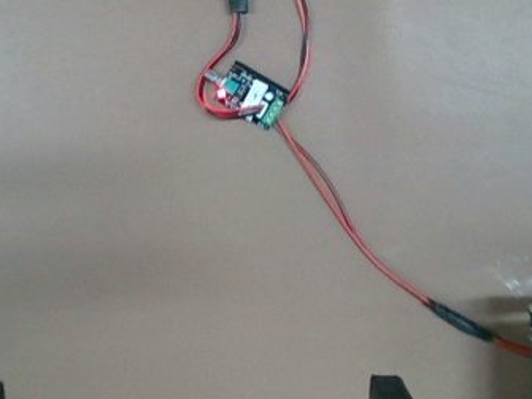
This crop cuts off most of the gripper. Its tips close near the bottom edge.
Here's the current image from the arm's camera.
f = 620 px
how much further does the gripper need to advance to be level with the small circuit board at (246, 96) 32.0 cm
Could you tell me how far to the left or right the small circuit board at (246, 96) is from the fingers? Right 2.2 cm
